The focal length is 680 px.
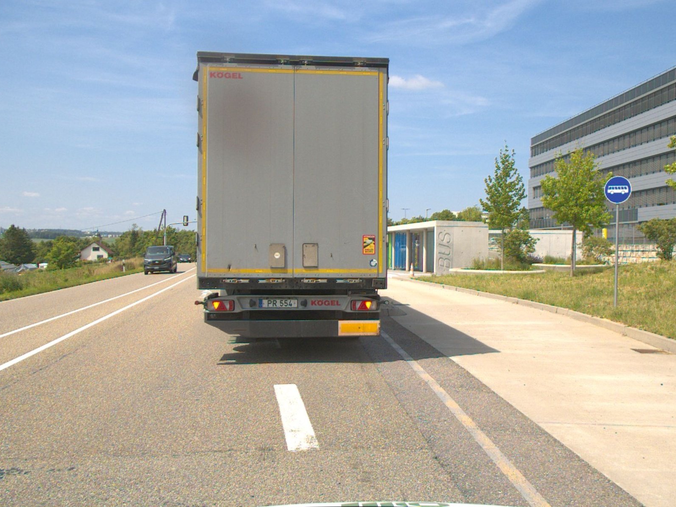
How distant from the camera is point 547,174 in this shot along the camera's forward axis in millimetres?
26353

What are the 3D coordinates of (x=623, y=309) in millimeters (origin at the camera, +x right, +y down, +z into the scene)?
(6231, 1156, 14698)

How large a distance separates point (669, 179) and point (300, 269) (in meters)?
12.2

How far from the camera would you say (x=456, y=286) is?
27.2 meters

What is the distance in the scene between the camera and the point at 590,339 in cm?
1196

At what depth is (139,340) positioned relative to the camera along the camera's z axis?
1170 centimetres

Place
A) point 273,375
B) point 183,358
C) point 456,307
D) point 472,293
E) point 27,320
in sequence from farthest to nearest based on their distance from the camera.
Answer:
point 472,293 → point 456,307 → point 27,320 → point 183,358 → point 273,375

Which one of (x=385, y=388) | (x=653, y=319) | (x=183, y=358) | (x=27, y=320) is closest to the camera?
(x=385, y=388)

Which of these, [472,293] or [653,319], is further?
[472,293]

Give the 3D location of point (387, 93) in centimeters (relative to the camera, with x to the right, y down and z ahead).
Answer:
(65, -202, 902)

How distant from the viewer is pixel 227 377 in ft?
27.5

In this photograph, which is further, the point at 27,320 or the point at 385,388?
the point at 27,320

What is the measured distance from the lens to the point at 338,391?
7.40m

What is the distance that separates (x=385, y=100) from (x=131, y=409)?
4.89 metres

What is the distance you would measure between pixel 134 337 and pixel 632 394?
8.26 m

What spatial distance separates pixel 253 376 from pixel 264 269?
137 cm

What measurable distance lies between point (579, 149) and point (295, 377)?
827 inches

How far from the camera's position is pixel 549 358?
977cm

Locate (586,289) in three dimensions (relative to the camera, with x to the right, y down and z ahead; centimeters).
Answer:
(718, 99, 1953)

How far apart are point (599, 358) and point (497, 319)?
532 centimetres

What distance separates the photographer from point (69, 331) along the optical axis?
1310 cm

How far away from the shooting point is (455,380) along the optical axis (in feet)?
25.9

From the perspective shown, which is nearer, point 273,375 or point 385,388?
point 385,388
